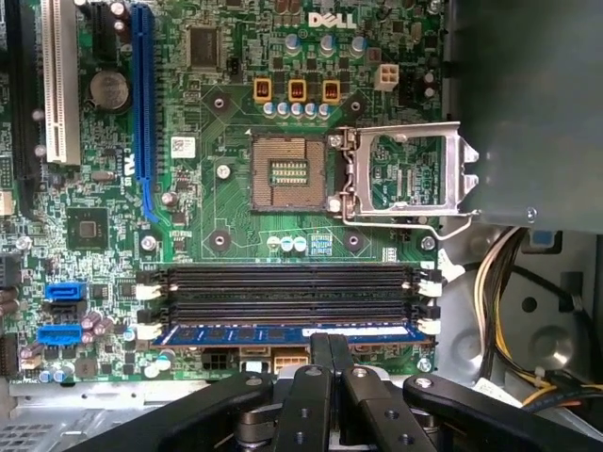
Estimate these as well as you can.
Horizontal move in the image needed to bring the white end latches to the open processor socket: left.
To reach the ram, the white end latches would have to move horizontally in the image, toward the left.
The white end latches, when compared with the motherboard at (236, 217) in the photo, sits on the right.
In this shot, the vertical image direction of the white end latches with respect to the open processor socket is down.
